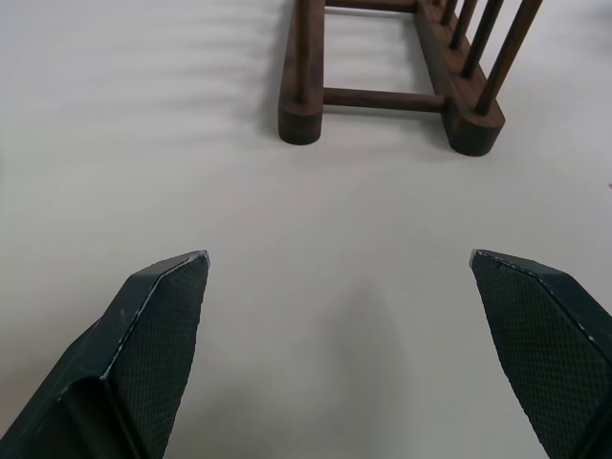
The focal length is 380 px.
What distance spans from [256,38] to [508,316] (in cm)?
25.6

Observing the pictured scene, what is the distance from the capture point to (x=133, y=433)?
2.41 inches

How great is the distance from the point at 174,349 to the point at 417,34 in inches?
11.80

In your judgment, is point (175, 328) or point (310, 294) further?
point (310, 294)

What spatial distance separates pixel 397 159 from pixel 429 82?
88 millimetres

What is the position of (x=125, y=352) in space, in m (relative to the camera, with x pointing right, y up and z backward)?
(-0.029, -0.019, -0.060)

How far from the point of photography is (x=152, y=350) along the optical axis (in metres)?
0.068

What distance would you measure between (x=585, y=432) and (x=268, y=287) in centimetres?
9.7

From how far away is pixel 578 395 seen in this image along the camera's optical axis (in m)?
0.063

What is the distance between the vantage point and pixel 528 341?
7.7 cm

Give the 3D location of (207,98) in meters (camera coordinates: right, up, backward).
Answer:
(-0.058, 0.078, -0.219)

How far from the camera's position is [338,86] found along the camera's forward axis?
0.235 metres

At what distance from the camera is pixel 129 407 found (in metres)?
0.060

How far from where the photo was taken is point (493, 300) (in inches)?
3.61

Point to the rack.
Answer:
(382, 91)

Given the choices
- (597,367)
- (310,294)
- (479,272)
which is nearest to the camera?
(597,367)

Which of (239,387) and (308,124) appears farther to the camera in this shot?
(308,124)

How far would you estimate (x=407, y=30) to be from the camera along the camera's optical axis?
0.966 feet
